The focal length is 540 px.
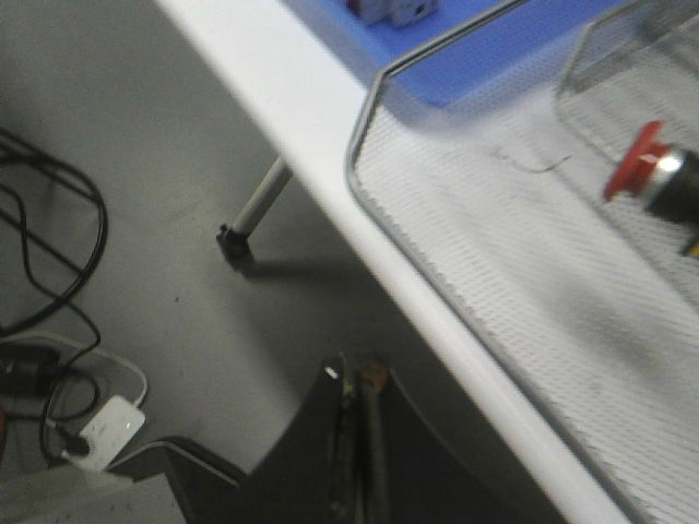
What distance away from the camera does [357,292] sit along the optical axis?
108.1 cm

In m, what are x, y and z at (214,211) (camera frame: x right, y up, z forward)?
(-0.287, 0.083, 1.175)

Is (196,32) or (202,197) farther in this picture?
(202,197)

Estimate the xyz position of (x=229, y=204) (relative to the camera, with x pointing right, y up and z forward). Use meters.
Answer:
(-0.255, 0.098, 1.182)

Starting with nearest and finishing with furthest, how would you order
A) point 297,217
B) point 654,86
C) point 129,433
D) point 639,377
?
point 639,377, point 654,86, point 129,433, point 297,217

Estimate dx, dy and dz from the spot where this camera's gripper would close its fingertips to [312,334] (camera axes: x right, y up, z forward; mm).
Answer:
(-67, -133, 923)

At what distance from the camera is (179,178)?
47.92 inches

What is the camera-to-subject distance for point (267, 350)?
1026 mm

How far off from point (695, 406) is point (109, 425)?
93.7 centimetres

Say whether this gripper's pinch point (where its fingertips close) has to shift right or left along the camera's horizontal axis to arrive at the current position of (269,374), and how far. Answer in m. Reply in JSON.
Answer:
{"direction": "left", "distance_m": 0.146}

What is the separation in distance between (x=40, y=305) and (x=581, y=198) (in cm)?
107.2

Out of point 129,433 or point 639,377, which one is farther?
point 129,433

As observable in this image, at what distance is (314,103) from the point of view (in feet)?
1.227

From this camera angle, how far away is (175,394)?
38.96 inches

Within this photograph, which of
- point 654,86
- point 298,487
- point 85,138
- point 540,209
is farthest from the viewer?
point 85,138

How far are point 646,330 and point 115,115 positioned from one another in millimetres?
1297

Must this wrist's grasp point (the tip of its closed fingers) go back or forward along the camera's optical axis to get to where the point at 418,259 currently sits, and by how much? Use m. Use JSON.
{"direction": "forward", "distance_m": 0.106}

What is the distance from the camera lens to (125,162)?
1.242 meters

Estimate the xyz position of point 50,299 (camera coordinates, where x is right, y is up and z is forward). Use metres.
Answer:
(-0.591, -0.101, 1.086)

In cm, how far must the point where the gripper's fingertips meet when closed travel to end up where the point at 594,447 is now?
19.8

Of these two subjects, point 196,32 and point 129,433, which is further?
point 129,433

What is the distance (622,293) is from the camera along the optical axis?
30.1 centimetres

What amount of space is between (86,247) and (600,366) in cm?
109.5

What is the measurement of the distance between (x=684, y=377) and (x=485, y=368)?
0.101 meters

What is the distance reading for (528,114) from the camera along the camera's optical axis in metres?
0.363

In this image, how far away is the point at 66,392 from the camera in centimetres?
99.2

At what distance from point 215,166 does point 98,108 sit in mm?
349
